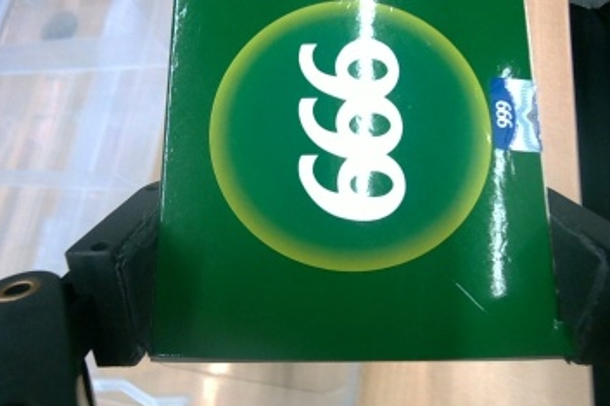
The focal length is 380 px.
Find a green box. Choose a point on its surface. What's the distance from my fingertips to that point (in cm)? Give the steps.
Where the fingertips would meet: pixel (350, 228), depth ≈ 11.2 cm
Green box: pixel (355, 237), depth ≈ 7.6 cm
Ahead = object depth − fingertip depth = 7.6 − 11.2 = -3.6 cm
Right of the fingertips ≈ -0.3 cm
Down from the fingertips ≈ 0.0 cm
Straight-line distance = √(ahead² + right² + down²) = √((-3.6)² + (-0.3)² + 0.0²) = 3.6 cm
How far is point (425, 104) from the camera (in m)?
0.08
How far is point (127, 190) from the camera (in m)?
0.34
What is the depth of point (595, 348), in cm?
7.1
